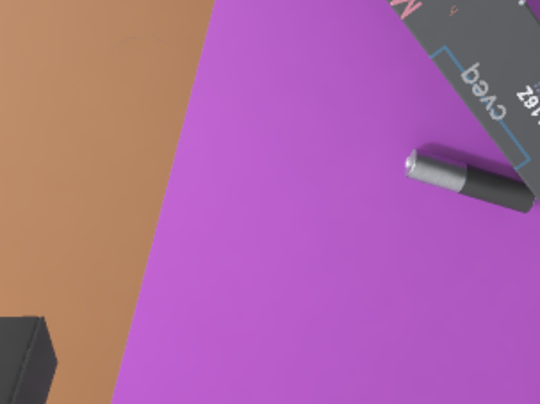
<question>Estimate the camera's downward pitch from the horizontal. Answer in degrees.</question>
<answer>66 degrees</answer>
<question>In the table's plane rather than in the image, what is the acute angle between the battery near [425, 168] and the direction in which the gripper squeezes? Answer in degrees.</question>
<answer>19 degrees</answer>
